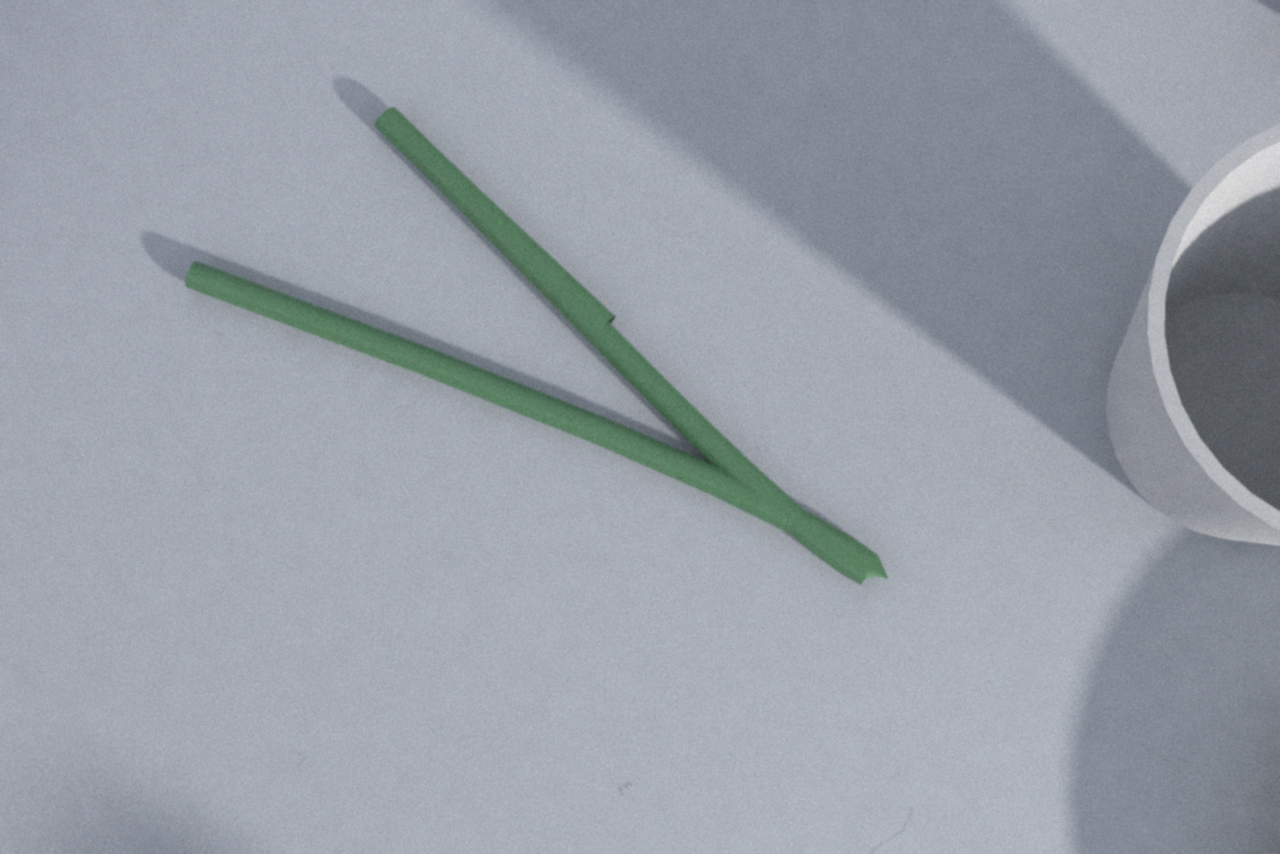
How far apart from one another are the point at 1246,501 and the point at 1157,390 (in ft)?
0.082

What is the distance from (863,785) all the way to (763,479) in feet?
0.228

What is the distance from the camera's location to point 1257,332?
0.464 metres

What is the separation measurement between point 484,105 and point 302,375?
0.074m

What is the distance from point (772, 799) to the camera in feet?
1.484

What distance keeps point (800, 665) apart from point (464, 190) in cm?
12.8

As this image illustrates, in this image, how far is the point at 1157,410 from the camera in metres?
0.384

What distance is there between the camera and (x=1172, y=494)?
42.5 cm

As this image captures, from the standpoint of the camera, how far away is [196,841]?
0.451 meters

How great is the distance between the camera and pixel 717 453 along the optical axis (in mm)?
458

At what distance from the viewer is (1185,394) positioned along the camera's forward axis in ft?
1.516

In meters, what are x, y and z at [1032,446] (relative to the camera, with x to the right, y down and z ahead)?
(0.087, 0.004, 0.464)

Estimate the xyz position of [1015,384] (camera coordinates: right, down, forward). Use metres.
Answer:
(0.083, -0.009, 0.467)

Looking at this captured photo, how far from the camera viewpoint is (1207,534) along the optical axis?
0.457 m

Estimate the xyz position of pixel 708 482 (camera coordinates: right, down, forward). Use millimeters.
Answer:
(15, 12, 457)

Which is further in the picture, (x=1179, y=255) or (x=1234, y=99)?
(x=1234, y=99)

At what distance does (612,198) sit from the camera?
473mm

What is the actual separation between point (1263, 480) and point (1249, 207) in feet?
0.239

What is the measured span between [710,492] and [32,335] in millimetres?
155

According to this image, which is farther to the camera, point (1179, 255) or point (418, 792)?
point (418, 792)
